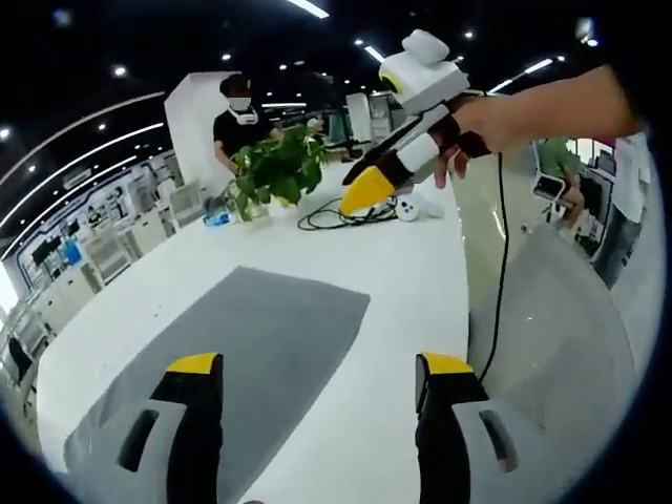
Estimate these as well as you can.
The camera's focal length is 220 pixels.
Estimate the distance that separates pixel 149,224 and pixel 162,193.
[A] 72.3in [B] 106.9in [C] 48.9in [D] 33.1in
D
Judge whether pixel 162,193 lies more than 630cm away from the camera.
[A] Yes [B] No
B
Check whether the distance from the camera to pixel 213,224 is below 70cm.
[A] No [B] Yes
A
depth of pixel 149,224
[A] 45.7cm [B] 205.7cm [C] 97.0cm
B
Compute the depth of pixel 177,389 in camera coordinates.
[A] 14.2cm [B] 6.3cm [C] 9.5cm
B
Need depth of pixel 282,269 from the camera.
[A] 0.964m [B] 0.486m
B
